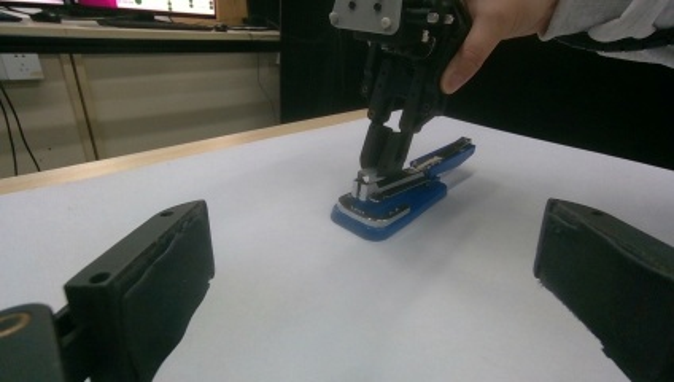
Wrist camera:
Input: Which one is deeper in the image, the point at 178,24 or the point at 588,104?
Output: point at 178,24
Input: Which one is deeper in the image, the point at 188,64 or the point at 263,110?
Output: point at 263,110
